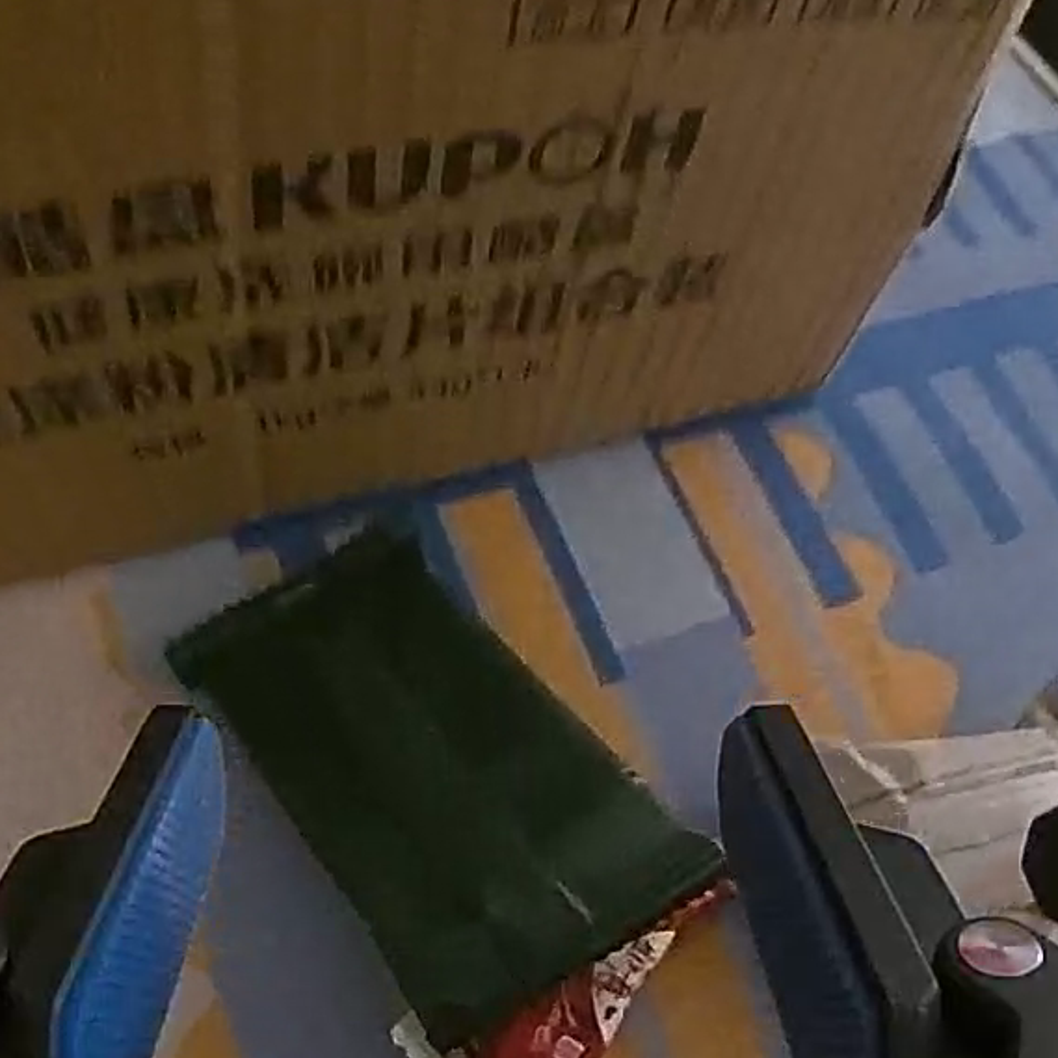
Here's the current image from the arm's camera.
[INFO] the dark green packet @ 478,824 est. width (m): 0.045
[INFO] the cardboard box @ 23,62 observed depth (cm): 11.3
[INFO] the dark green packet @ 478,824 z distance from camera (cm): 16.7
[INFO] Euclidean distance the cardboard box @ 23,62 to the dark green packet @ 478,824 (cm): 12.4
